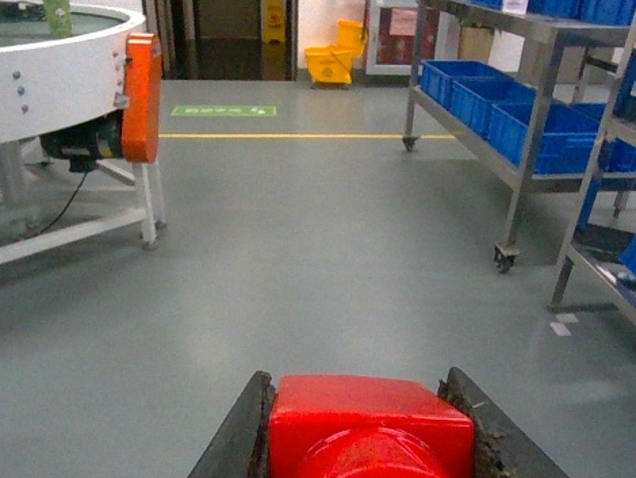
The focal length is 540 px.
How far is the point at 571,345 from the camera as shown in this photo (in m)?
1.772

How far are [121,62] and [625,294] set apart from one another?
174.0 cm

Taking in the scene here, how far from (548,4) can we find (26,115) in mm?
1982

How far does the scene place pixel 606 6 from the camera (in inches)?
77.70

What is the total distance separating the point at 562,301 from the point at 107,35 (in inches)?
71.29

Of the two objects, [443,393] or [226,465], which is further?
[443,393]

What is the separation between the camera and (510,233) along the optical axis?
209.5cm

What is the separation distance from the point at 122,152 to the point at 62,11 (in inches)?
18.22

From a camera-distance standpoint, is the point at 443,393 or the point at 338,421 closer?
the point at 338,421

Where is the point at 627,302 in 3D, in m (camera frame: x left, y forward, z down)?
(-0.872, 1.540, 0.181)

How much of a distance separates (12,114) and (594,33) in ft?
5.793

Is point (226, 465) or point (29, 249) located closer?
point (226, 465)

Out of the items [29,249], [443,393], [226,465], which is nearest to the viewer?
[226,465]

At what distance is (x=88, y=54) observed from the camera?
1.685 m

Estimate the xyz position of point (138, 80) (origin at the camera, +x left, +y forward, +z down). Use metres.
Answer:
(0.612, 1.873, -0.537)

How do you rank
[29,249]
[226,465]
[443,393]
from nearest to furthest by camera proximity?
[226,465] → [443,393] → [29,249]

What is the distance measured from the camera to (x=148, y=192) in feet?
7.072

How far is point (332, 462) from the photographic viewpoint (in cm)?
6.8

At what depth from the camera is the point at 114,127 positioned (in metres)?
1.881

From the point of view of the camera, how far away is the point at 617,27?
1781 mm

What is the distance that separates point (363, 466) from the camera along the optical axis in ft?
0.206

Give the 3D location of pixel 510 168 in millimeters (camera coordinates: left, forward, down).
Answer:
(-728, 2093, -264)

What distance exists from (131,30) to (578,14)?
168.0 cm
